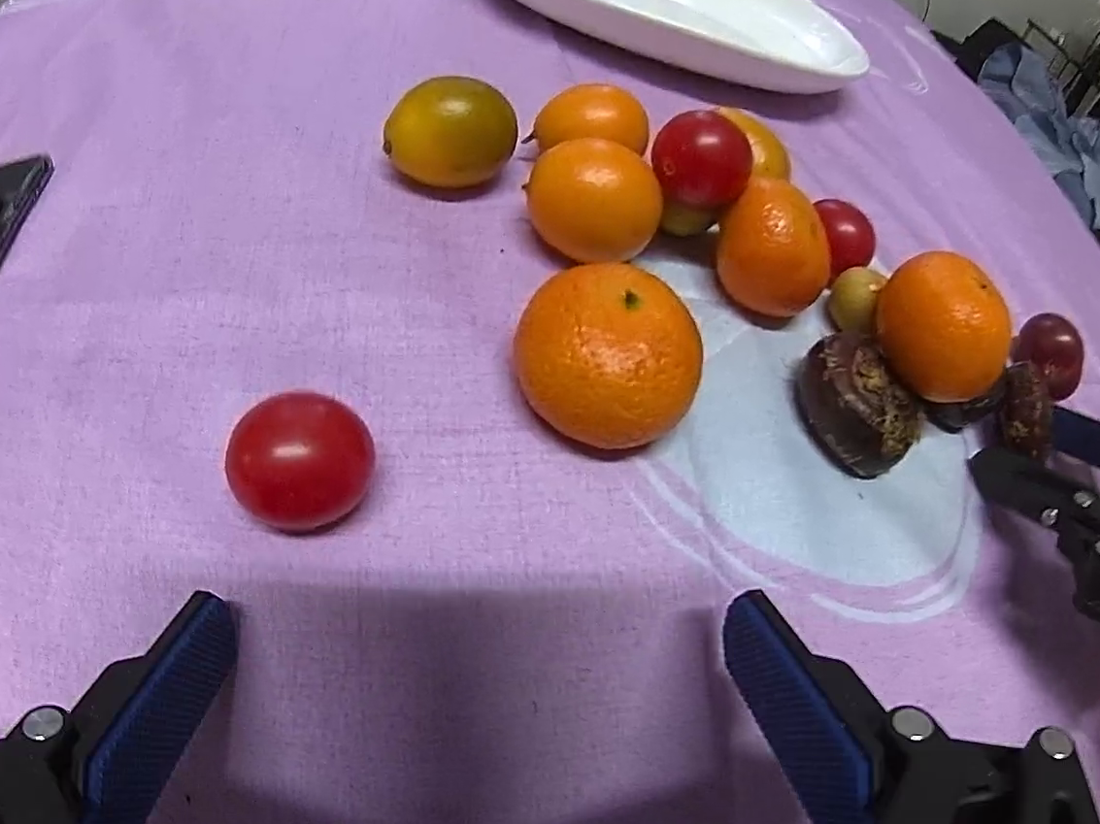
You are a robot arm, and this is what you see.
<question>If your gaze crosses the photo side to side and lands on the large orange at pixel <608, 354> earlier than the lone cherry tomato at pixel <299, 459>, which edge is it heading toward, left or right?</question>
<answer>Left.</answer>
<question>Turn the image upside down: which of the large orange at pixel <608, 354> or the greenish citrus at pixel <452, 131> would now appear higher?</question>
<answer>The large orange.</answer>
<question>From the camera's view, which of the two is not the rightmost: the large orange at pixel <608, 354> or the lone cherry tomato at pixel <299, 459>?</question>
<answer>The lone cherry tomato.</answer>
